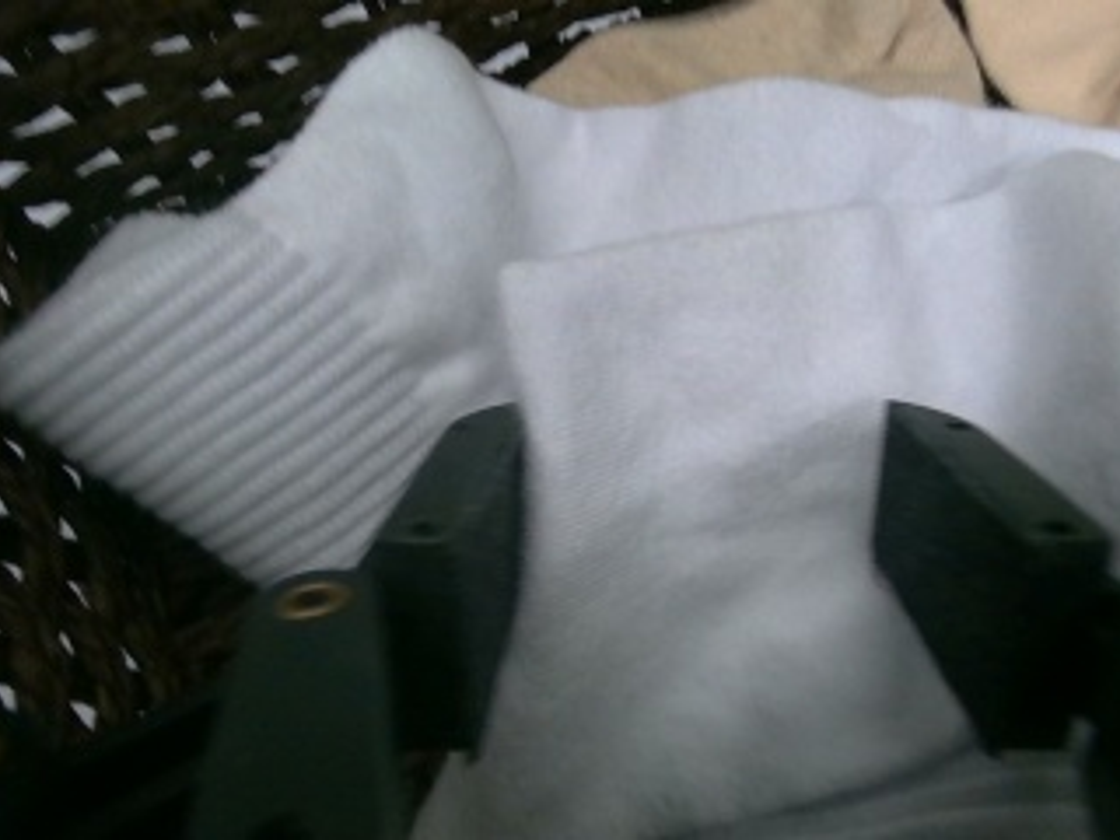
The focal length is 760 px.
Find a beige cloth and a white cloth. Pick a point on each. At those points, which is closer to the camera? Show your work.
Beige cloth: pixel (876, 43), depth ≈ 14.9 cm
White cloth: pixel (873, 250), depth ≈ 10.0 cm
Depths: 10.0 < 14.9
Closer to the camera: white cloth
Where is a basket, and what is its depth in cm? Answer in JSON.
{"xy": [78, 113], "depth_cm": 12.4}
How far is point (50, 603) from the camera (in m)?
0.10
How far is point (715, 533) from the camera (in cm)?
9.2
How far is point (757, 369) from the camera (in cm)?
9.5
